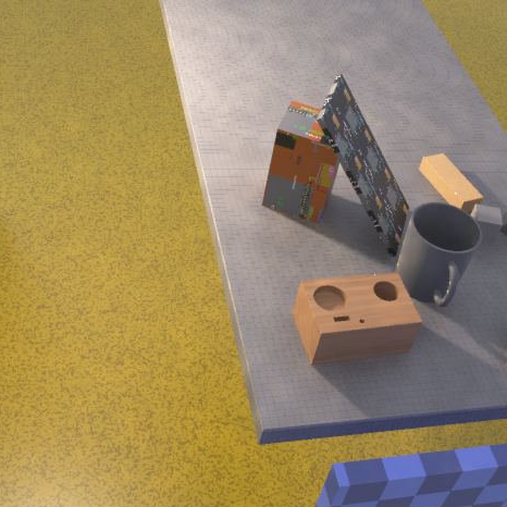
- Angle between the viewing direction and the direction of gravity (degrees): 46
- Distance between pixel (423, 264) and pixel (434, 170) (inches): 10.4
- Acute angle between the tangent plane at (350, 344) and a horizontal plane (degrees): 90
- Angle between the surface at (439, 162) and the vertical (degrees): 90
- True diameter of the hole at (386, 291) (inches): 1.3
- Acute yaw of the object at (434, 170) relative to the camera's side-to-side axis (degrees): 64
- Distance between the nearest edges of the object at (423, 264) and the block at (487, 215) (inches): 3.2
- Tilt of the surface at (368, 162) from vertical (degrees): 39
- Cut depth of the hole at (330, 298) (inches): 0.4
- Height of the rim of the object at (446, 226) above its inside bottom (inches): 3.7
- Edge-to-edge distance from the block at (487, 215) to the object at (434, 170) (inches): 0.7
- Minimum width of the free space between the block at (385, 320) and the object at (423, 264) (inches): 1.2
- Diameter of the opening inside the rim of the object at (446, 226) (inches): 3.4
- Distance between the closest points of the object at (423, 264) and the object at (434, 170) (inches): 4.8
